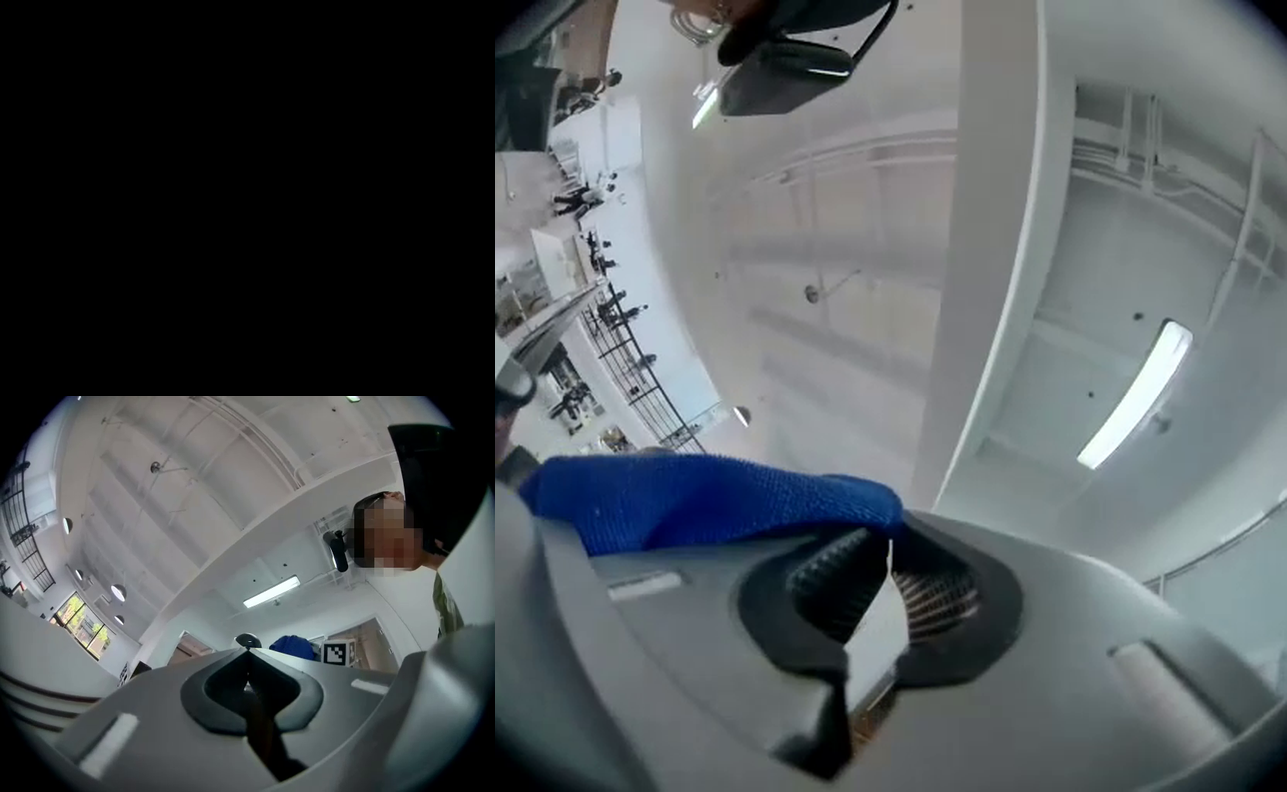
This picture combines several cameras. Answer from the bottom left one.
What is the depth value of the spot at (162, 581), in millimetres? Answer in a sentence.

The spot at (162, 581) sits 3220 millimetres from the camera.

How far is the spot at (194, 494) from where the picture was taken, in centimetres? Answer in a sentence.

Relative to the camera, the spot at (194, 494) sits at a depth of 177.6 centimetres.

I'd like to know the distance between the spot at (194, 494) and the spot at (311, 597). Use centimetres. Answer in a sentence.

The spot at (311, 597) lies at a distance from the spot at (194, 494) of about 346.7 centimetres.

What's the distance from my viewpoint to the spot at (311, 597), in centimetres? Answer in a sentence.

The camera is separated from the spot at (311, 597) by 270.8 centimetres.

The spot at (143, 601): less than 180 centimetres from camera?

nope

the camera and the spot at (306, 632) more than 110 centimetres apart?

yep

